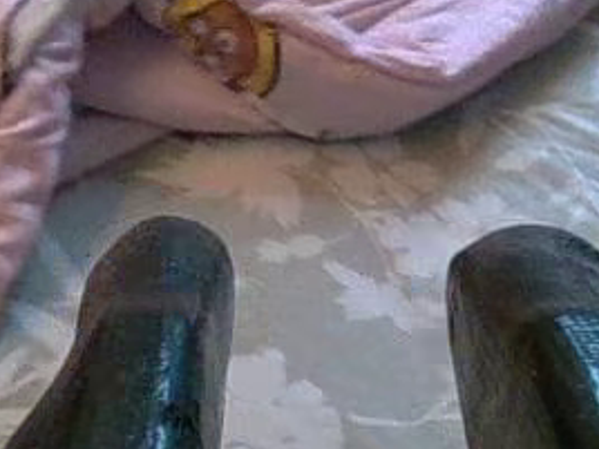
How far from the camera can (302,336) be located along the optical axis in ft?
1.489

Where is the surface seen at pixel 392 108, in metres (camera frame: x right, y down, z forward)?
(0.054, -0.067, 0.531)

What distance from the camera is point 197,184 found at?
52.4 cm

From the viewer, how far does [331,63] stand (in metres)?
0.513

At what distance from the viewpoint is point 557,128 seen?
0.571 metres

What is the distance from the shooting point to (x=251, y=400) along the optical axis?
42.6 centimetres

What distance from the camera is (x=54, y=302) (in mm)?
459

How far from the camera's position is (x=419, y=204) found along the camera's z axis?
0.523 m

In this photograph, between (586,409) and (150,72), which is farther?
(150,72)

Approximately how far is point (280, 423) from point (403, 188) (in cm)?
17.3

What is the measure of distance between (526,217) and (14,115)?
283 mm

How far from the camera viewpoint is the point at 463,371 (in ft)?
0.329

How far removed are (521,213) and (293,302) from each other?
0.146 meters

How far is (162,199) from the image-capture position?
51.2cm

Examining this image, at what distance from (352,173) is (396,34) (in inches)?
3.51

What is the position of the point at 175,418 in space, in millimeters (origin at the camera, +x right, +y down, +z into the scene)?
(-9, 15, 68)

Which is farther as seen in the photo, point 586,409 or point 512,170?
point 512,170

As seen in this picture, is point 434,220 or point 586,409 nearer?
point 586,409

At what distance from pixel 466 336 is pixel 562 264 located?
1.3 centimetres

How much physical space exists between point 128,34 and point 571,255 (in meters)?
0.466

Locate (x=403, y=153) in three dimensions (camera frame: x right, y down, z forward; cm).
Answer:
(6.2, -4.3, 55.2)
